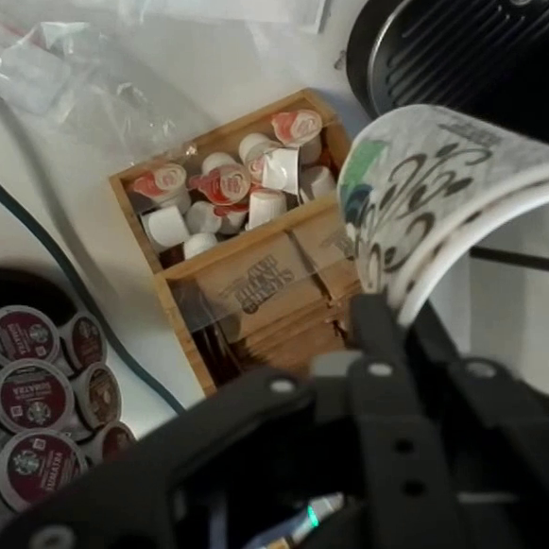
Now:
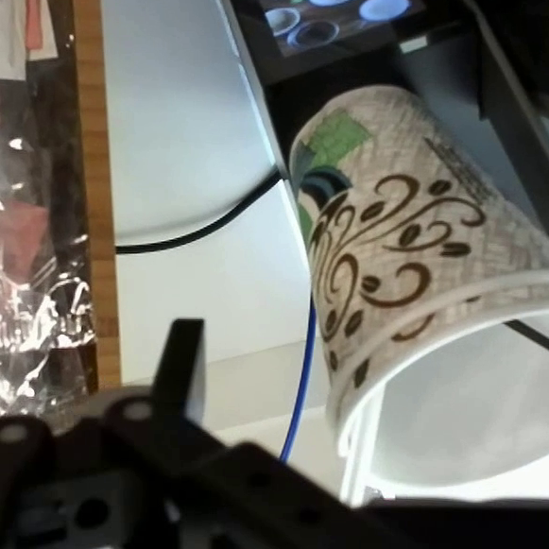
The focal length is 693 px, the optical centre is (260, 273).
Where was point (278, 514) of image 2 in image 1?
on the gripper
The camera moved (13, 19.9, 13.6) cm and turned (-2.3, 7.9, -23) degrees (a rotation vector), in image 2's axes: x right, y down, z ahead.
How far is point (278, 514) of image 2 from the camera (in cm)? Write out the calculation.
Same point in image 1: it moves with the camera, so can't triangulate
Estimated depth ≈ 8.4 cm
